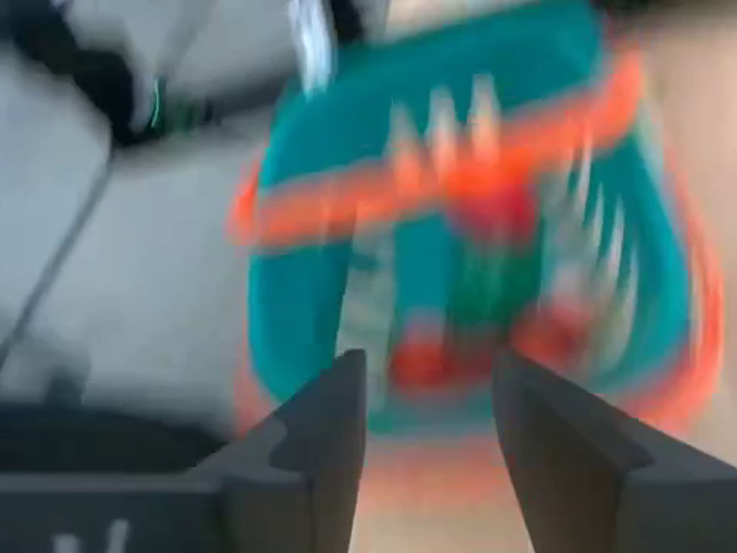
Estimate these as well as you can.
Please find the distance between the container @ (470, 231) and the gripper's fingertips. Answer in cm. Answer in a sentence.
The gap is 15.9 cm.
